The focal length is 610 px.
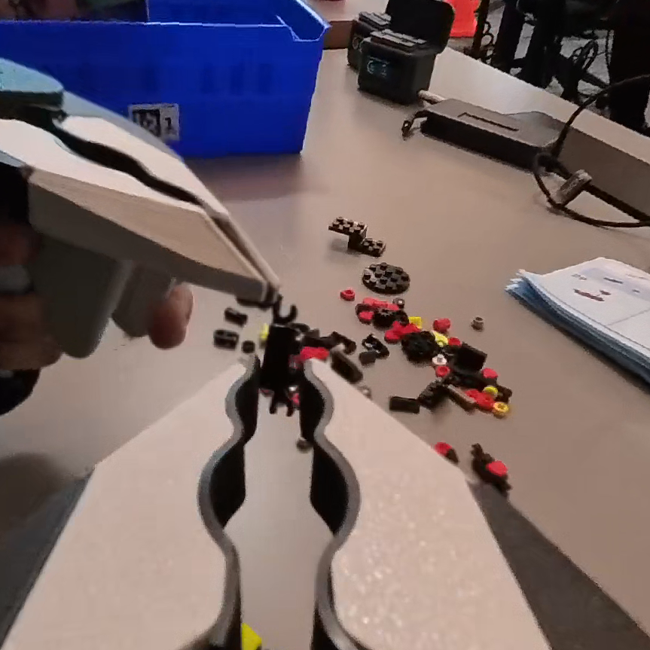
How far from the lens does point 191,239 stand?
0.526 feet

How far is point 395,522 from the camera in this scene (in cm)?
8.4

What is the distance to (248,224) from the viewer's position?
0.469 metres

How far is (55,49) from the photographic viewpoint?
1.532ft

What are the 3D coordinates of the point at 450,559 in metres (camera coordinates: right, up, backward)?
(0.016, -0.032, -0.078)

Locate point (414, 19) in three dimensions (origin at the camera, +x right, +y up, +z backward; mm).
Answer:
(93, 323, -736)

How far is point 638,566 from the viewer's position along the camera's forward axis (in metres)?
0.256

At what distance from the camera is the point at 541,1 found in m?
2.473

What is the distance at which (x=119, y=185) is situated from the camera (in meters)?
0.164

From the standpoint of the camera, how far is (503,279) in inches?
17.40

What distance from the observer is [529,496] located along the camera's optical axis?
0.281 metres
